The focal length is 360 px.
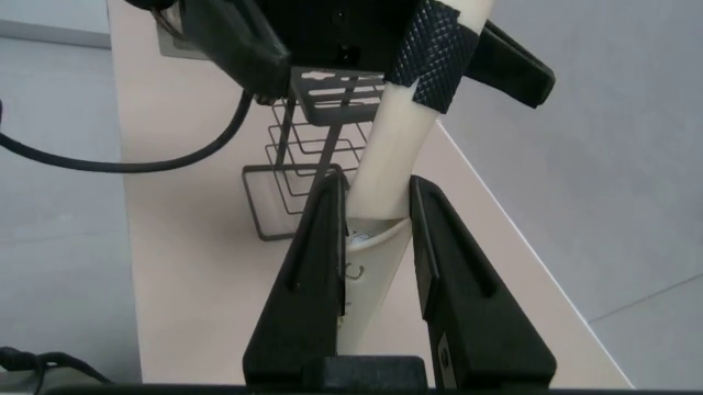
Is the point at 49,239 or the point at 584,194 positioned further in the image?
the point at 49,239

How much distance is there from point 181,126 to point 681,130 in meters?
0.673

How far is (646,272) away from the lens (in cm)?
49.3

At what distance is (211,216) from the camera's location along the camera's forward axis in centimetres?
45.2

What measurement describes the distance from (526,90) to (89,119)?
75.45 inches

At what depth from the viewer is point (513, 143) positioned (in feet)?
2.130

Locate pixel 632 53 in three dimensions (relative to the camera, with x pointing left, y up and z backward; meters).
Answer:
(-0.381, 0.195, -0.489)

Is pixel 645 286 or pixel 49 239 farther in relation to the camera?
pixel 49 239

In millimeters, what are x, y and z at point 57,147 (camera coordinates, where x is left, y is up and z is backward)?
(1191, 195, -1440)

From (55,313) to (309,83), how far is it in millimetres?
1209

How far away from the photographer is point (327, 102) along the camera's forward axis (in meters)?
0.336

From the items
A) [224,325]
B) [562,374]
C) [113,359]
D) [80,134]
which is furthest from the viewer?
[80,134]

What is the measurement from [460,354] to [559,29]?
0.655 meters

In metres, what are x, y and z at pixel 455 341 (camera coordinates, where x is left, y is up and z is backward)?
(-0.020, -0.029, -0.071)

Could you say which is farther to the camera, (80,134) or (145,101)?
(80,134)

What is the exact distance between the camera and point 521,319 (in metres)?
0.072

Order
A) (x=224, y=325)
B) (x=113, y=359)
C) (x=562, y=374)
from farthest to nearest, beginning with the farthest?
1. (x=113, y=359)
2. (x=562, y=374)
3. (x=224, y=325)

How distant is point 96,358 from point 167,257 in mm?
914

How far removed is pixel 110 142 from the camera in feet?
4.990

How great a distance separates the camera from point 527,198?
0.632m

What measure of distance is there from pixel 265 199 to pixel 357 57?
347 millimetres

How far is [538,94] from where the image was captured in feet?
0.501

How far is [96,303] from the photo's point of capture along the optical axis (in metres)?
1.113
